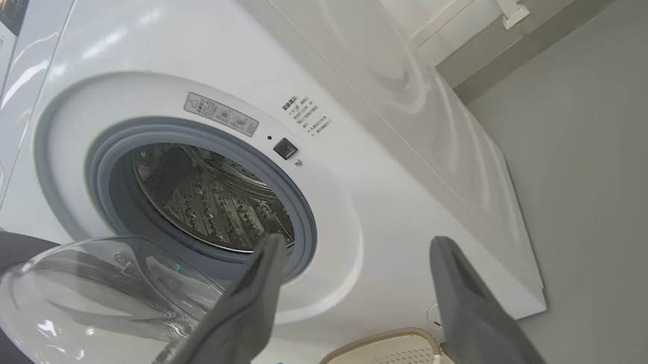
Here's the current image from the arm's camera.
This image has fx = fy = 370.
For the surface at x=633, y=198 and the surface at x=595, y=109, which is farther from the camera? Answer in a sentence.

The surface at x=595, y=109 is more distant.

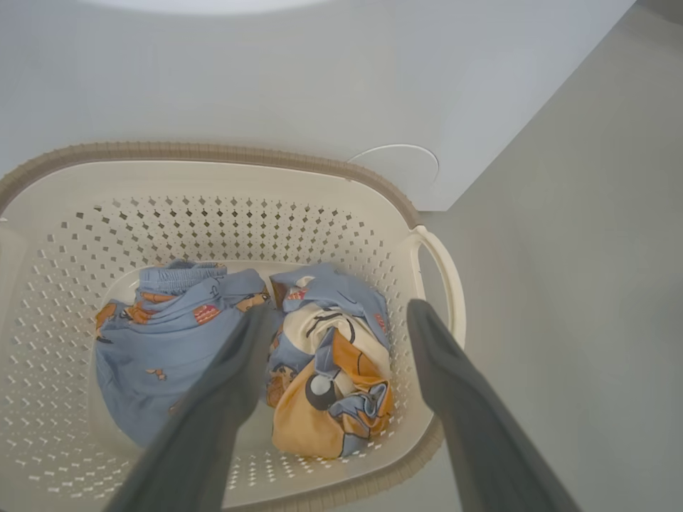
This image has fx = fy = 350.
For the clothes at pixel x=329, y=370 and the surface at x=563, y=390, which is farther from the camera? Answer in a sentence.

The surface at x=563, y=390 is more distant.

